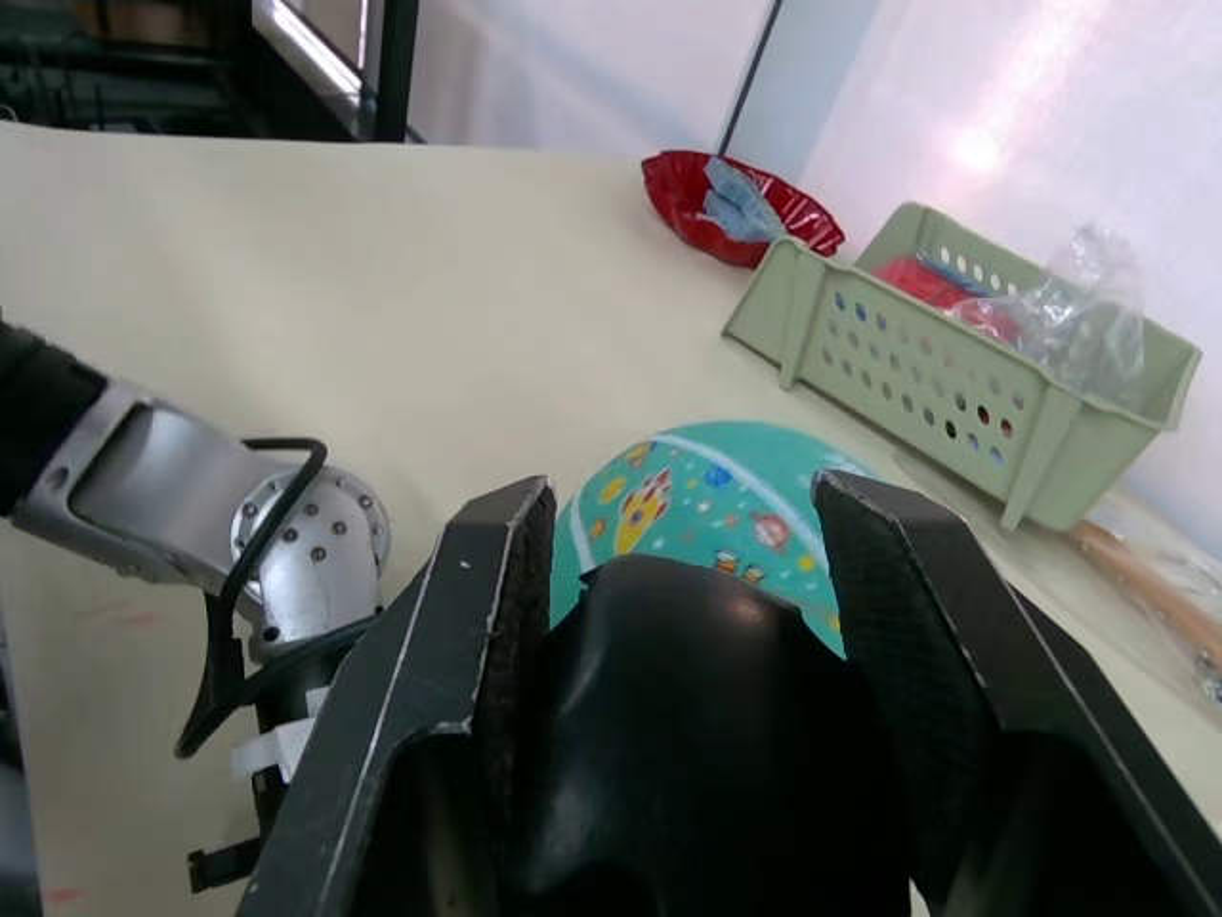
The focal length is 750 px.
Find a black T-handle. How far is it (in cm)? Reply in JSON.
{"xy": [705, 744], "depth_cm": 6.7}
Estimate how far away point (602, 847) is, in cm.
6.2
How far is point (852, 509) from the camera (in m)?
0.085
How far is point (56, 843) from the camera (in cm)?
26.1
